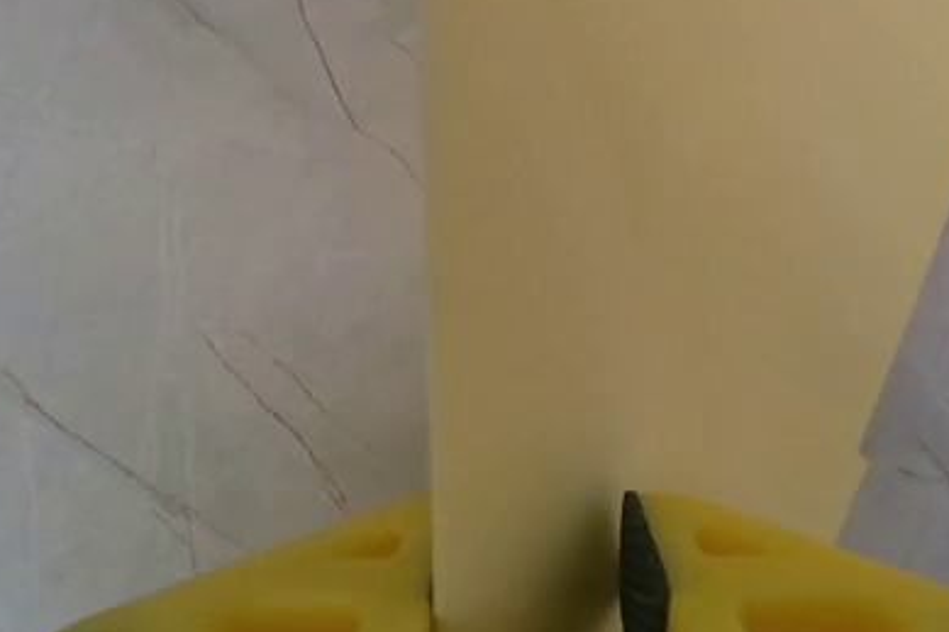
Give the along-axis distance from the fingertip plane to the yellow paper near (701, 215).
3.4 centimeters.
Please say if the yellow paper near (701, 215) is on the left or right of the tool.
Right.
